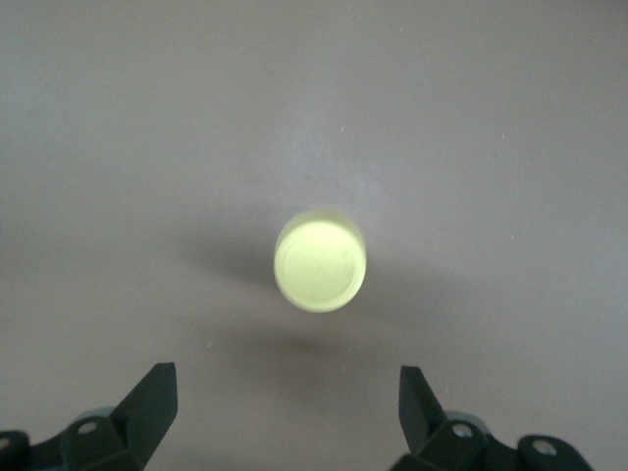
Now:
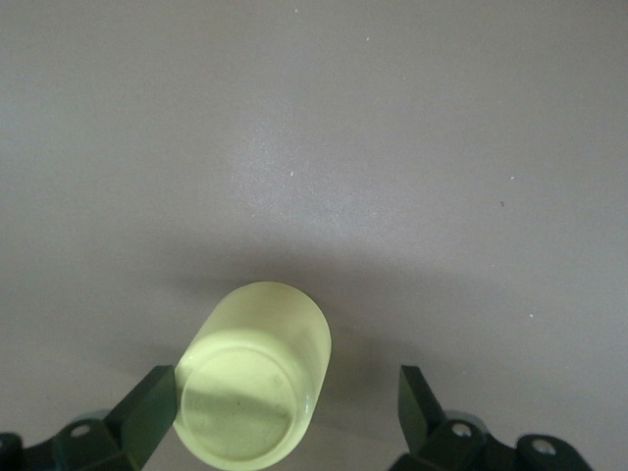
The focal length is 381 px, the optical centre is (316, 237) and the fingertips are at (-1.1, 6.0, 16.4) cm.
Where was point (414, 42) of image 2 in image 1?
[435, 33]
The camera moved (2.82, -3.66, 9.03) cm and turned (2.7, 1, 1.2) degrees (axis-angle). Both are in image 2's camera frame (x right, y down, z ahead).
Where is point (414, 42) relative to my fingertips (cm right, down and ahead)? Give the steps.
Same point in image 1: (435, 33)
Lens distortion: small
With the camera's turn undone = (435, 33) rotated by (-2.7, -1, -1.2) degrees = (421, 54)
Disparity in y = 54 - 42 = 12 px
Pixels from centre = 54 - 237 = -183 px
Depth = (focal length · move down - pixels from centre · move ahead) / disparity = (381 · (-3.66) - (-183) · 9.03) / 12 = (-1394.46 - (-1652.49)) / 12 = 258.03 / 12 = 21.5 cm
Right of the camera = (x - centre x) · depth / focal length = (414 - 316) · 21.5 / 381 = 5.5 cm
Down from the camera = (y - centre y) · depth / focal length = (42 - 237) · 21.5 / 381 = -11.0 cm
Offset = (right, down, depth) - fingertips = (5.5, -11.0, 21.5) - (-1.1, 6.0, 16.4) = (6.6, -17.0, 5.1) cm
Between the fingers? no
